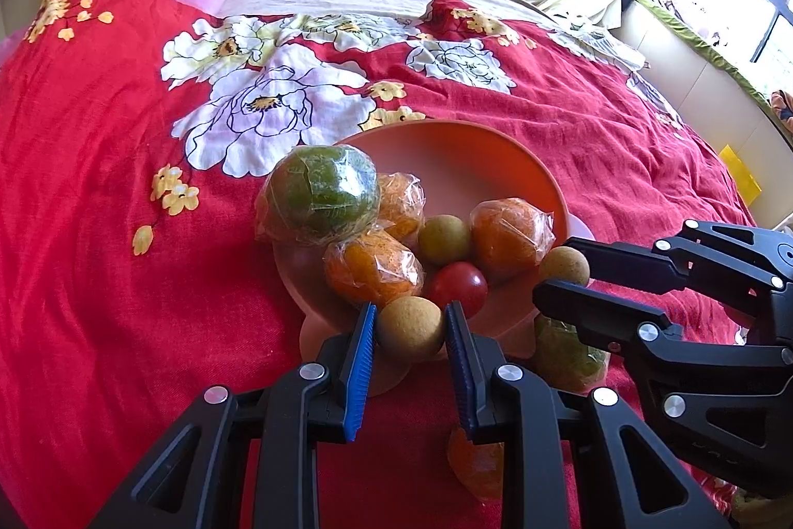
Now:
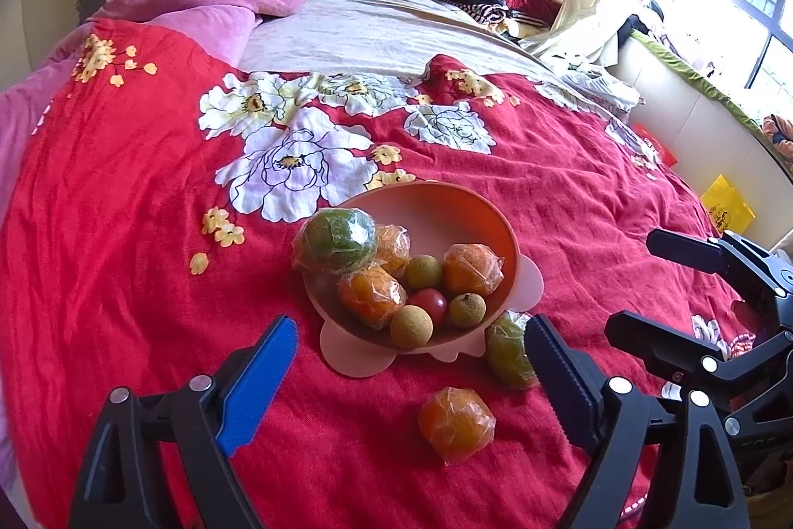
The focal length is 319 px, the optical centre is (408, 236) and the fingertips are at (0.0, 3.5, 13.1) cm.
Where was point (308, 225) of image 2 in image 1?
[276, 172]
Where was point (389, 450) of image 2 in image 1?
[405, 493]
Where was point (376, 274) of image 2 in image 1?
[380, 242]
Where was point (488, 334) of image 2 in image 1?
[539, 325]
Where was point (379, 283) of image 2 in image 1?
[385, 254]
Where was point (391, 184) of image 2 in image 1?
[394, 123]
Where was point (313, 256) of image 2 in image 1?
[283, 219]
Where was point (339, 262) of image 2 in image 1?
[323, 226]
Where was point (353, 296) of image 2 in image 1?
[347, 276]
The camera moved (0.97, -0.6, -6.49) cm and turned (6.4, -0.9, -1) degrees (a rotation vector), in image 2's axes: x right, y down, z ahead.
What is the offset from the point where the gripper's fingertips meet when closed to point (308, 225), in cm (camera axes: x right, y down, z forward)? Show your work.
In image 1: (276, 172)
Lens distortion: too large to triangulate
Depth by eye ≈ 18.3 cm
Right of the camera ≈ -5.9 cm
Down from the camera ≈ -0.7 cm
Offset = (right, down, depth) - fingertips = (-5.9, -0.7, 18.3) - (0.0, 3.5, 13.1) = (-5.9, -4.2, 5.2) cm
Would the fingertips close on that exact spot? no
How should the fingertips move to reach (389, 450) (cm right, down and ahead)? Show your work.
In image 1: (405, 493)
Lens distortion: too large to triangulate
Depth by eye ≈ 15.1 cm
Right of the camera ≈ -1.1 cm
Down from the camera ≈ 12.1 cm
Offset = (right, down, depth) - fingertips = (-1.1, 12.1, 15.1) - (0.0, 3.5, 13.1) = (-1.1, 8.6, 2.0) cm
Would the fingertips close on that exact spot? no
